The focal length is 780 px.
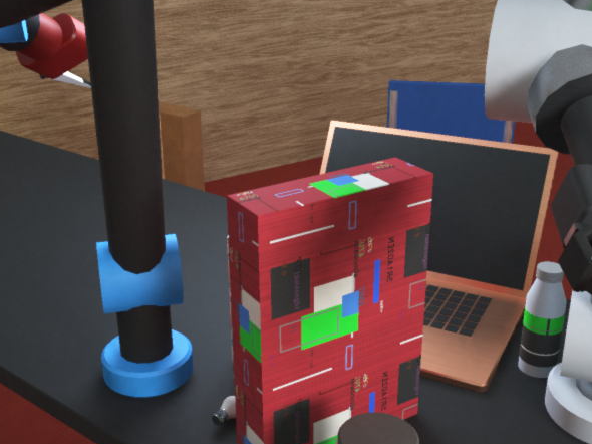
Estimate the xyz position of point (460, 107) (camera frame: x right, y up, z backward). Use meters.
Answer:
(0.547, 0.380, -2.636)

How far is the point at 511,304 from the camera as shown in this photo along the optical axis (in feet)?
3.62

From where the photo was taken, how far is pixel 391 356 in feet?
2.76

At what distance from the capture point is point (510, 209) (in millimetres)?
1143

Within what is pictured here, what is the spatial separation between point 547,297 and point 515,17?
0.41 metres

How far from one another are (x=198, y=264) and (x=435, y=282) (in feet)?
1.22

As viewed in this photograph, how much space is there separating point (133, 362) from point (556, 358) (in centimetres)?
50.9

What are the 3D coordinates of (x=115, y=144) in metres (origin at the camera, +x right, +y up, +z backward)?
(-0.179, 0.077, -0.769)

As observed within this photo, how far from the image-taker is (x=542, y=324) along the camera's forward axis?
0.94 m

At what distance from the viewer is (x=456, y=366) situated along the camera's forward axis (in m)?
0.97

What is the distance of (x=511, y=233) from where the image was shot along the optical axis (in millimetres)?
1138

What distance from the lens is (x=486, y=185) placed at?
3.808ft

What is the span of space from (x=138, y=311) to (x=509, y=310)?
510 mm

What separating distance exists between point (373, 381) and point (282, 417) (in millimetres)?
114

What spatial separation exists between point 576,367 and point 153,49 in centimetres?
54.3

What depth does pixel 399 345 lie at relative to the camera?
0.84 meters

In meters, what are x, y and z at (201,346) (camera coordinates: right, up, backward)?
(-0.125, -0.163, -1.029)

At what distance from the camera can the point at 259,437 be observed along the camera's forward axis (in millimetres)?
789
